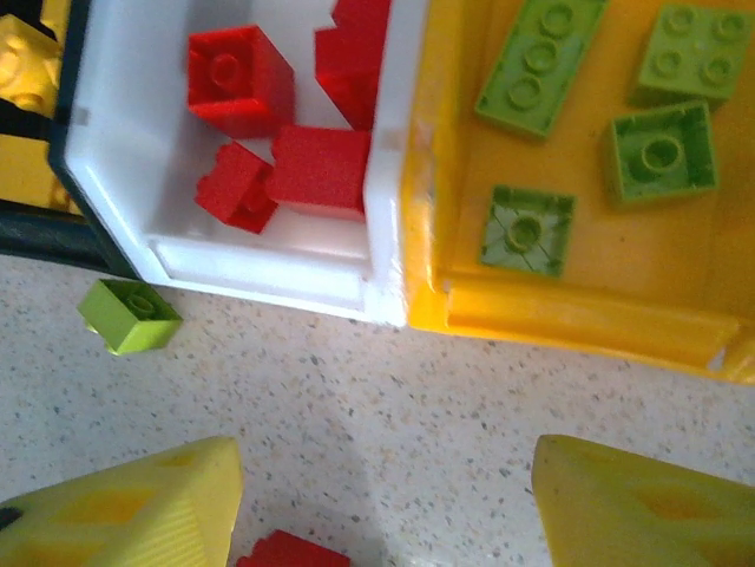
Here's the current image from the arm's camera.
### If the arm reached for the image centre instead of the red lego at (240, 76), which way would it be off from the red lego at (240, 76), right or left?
right

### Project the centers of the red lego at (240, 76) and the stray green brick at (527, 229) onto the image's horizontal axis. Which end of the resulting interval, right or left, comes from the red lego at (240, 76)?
left

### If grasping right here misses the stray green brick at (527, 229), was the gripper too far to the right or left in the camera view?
left

